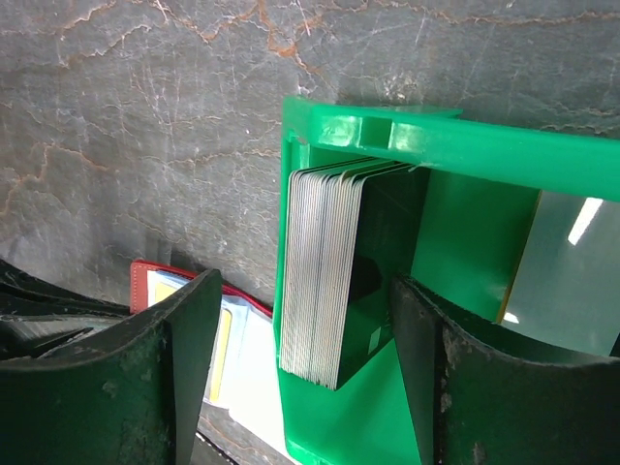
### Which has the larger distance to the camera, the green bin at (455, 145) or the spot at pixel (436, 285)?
the spot at pixel (436, 285)

